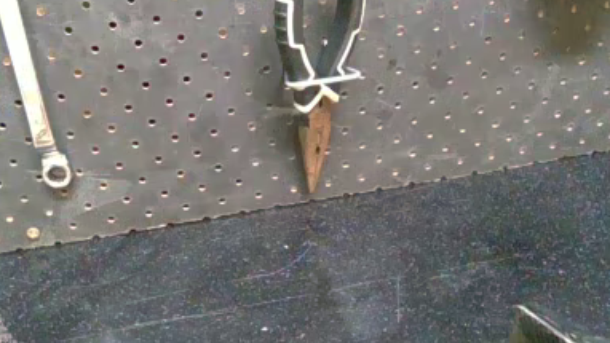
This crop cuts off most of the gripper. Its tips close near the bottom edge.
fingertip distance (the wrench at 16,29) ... 10 inches.
